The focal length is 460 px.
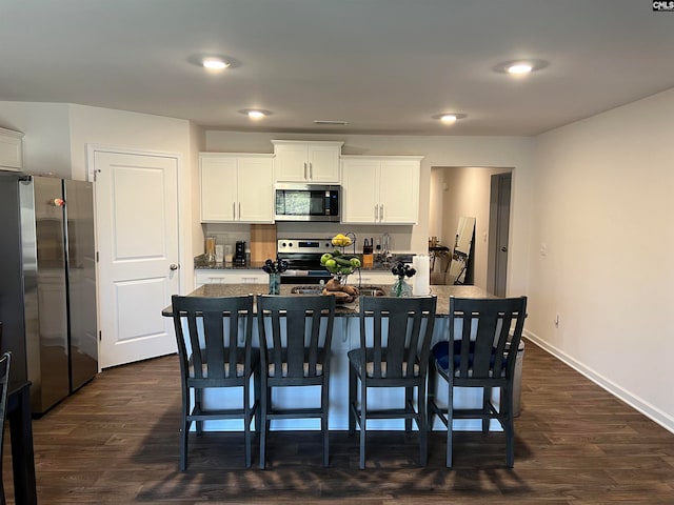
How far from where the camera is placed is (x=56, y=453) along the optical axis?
276 cm

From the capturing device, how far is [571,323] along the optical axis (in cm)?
441

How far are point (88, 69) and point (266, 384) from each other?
227cm

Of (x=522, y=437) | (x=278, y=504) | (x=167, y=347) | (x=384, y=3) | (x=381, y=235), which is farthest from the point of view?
(x=381, y=235)

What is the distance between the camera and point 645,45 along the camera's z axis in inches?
92.8

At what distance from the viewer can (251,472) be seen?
2596 millimetres

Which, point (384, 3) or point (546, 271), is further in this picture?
point (546, 271)

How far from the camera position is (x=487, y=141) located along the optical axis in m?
5.34

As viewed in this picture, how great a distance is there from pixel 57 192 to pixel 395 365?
8.95 ft

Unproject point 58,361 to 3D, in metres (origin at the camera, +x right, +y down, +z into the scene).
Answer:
(-2.06, 0.81, 3.40)

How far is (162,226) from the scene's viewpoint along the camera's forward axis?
14.7ft

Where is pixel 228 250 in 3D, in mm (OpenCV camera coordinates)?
(-1248, -18, 5258)

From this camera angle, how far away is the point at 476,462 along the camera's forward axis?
2.73 metres

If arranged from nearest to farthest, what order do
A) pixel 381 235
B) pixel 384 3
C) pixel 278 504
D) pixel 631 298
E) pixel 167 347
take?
pixel 384 3
pixel 278 504
pixel 631 298
pixel 167 347
pixel 381 235

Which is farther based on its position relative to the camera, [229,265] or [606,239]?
[229,265]

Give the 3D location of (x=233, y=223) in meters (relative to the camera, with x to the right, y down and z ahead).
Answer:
(-1.19, -0.33, 5.27)

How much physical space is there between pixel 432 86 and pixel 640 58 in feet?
4.00

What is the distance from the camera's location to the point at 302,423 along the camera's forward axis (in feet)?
10.2

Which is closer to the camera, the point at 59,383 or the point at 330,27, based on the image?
the point at 330,27

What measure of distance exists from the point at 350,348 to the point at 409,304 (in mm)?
730

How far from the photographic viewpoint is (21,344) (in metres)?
3.15

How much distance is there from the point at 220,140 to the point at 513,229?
11.7 feet

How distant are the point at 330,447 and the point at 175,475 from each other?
0.91 metres
